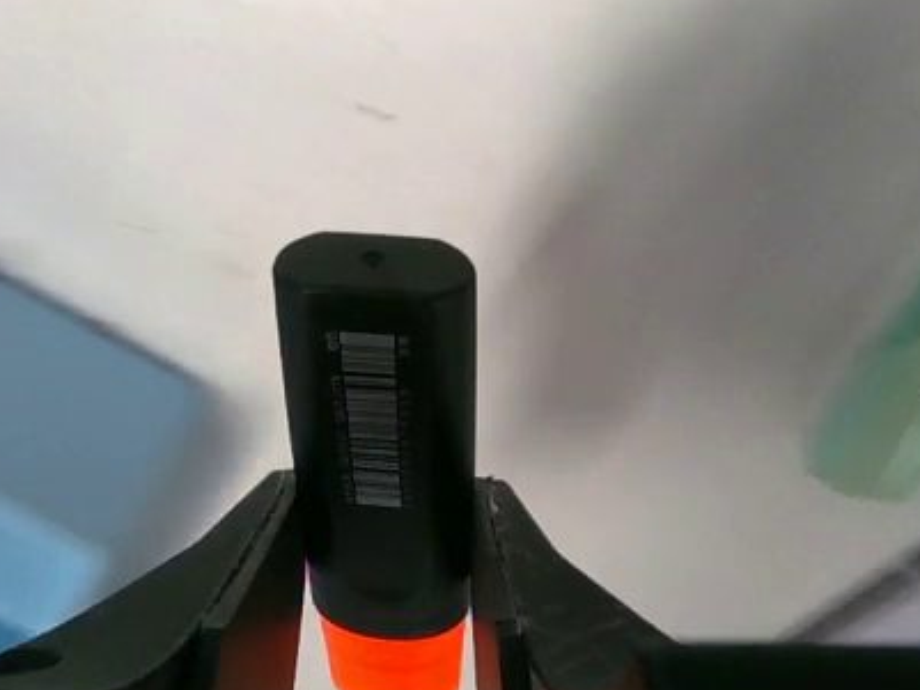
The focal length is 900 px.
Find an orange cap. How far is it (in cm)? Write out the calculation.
Position in the image: (381, 672)
Opposite edges: (330, 664), (460, 668)
Span in the image = √((460 − 330)² + (668 − 664)²) = 130 px
Actual span ≈ 2.3 cm
Distance = focal length × actual span ÷ span in the image = 900 × 2.3 ÷ 130 = 15.9 cm
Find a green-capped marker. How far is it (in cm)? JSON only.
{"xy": [907, 397], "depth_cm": 22.5}
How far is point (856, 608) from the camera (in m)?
0.271
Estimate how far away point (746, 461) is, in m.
0.249
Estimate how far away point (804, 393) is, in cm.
23.3
